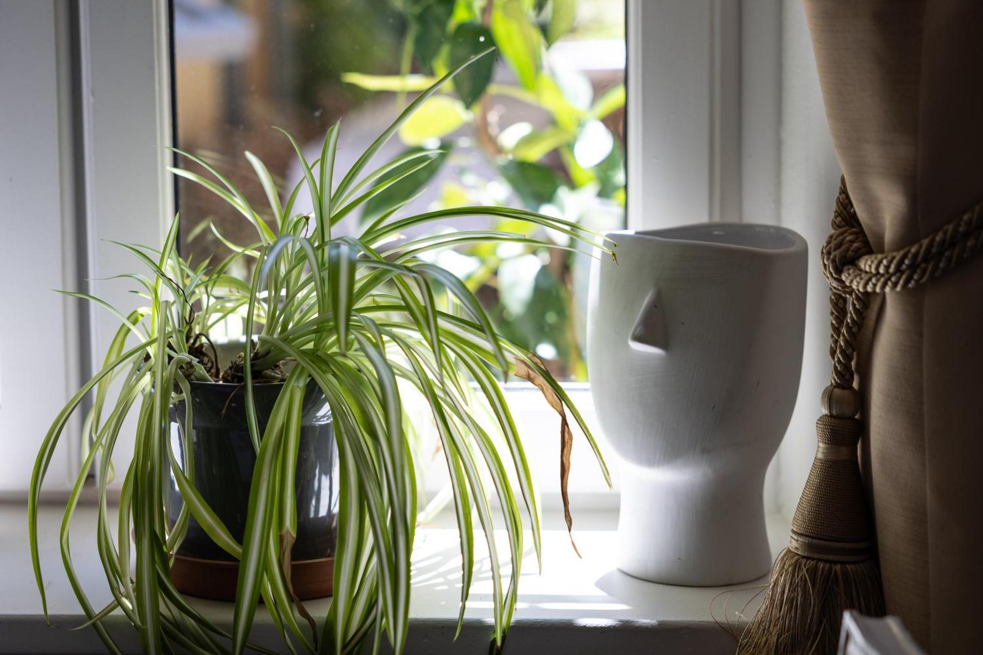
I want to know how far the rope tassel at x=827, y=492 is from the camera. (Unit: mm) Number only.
700

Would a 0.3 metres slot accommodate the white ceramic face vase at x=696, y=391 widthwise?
yep

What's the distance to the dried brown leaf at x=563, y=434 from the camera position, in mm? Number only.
739

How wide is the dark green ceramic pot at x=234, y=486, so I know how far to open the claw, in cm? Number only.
9.6

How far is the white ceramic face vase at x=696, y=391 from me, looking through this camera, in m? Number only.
0.746

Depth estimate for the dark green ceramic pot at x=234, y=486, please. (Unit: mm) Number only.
743

